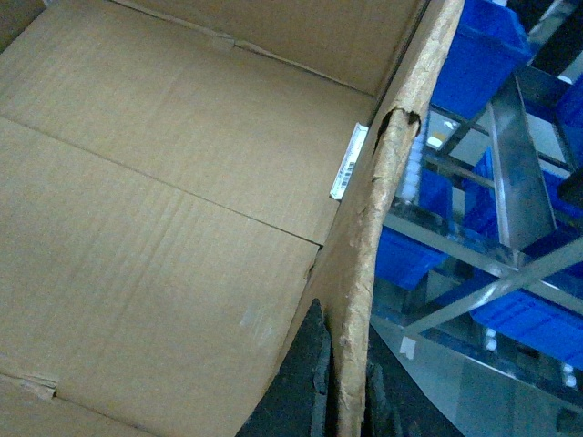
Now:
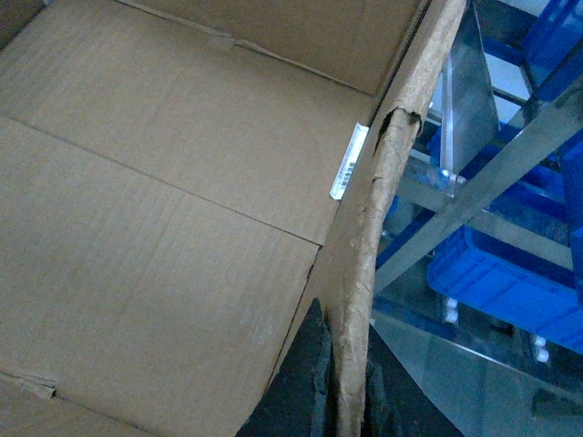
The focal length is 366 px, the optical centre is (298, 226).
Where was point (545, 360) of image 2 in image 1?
[573, 384]
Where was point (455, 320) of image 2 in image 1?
[494, 348]
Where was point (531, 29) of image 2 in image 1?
[563, 94]
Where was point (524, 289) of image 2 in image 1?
[557, 324]
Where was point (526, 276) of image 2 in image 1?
[560, 314]
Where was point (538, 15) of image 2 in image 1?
[569, 81]
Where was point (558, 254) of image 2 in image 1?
out of view
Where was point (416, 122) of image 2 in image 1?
on the gripper
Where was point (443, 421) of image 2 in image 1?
on the gripper
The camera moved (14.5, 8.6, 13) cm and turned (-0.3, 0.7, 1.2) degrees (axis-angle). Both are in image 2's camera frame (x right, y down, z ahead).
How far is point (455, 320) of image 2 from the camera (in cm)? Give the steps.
In image 1: (494, 348)
Lens distortion: small
Without the rotation = (494, 348) rotated by (0.3, -0.7, -1.2) degrees = (490, 341)
Shift in x = 490 - 455 = 35 px
Pixels from centre = 490 - 298 = 192 px
Depth = (focal length × move right - pixels from centre × move ahead) / shift = (366 × 14.5 - 192 × 13) / 35 = (5307 - 2496) / 35 = 2811 / 35 = 80.3 cm
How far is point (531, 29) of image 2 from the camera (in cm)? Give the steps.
In image 1: (563, 94)
Lens distortion: small
Without the rotation = (563, 94) rotated by (0.3, -0.7, -1.2) degrees = (554, 88)
Shift in y = 88 - 29 = 59 px
Pixels from centre = 88 - 226 = -138 px
Depth = (focal length × move down - pixels from centre × move ahead) / shift = (366 × 8.6 - (-138) × 13) / 59 = (3147.6 - (-1794)) / 59 = 4941.6 / 59 = 83.8 cm
